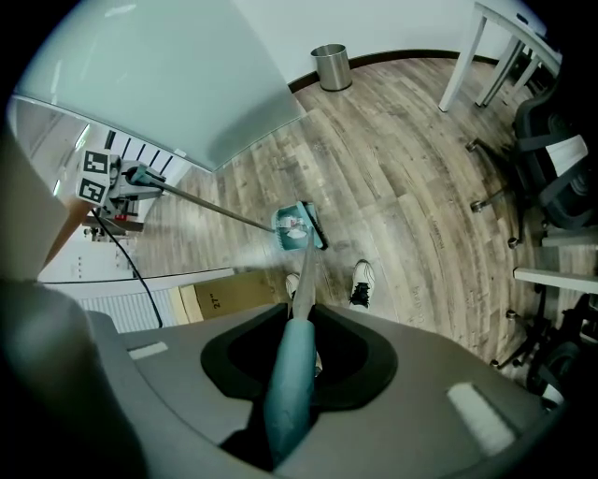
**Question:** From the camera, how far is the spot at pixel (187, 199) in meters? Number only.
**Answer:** 0.317

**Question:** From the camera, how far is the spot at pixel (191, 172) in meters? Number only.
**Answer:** 1.252

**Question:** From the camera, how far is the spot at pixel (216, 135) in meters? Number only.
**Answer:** 0.768

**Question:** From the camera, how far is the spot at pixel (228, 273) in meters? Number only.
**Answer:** 0.885

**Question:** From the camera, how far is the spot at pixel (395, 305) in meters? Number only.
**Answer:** 0.582

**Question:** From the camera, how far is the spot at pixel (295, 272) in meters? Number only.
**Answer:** 0.772

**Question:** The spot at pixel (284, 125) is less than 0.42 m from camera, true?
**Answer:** no

